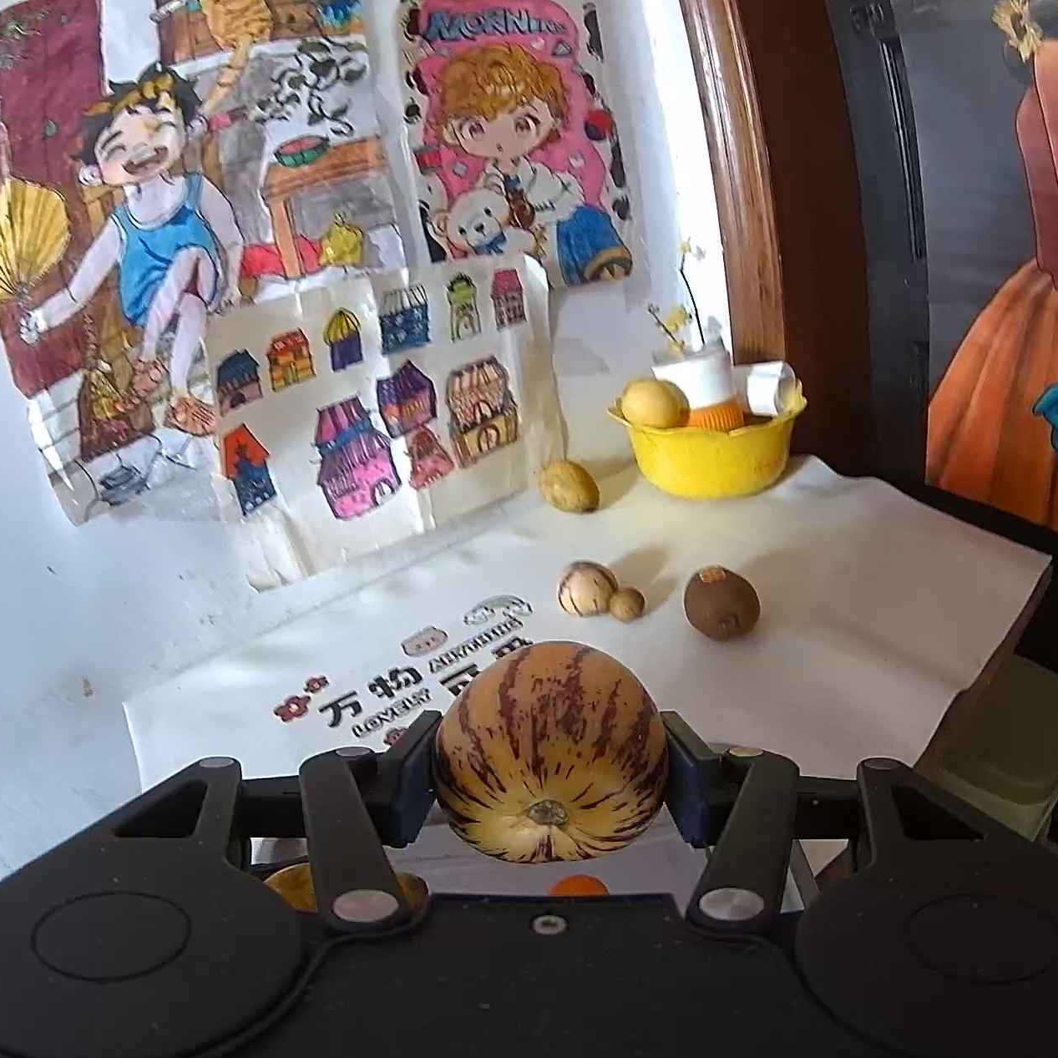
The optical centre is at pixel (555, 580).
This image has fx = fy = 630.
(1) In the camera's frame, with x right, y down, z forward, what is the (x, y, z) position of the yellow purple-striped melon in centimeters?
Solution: [0.0, 3.3, 10.9]
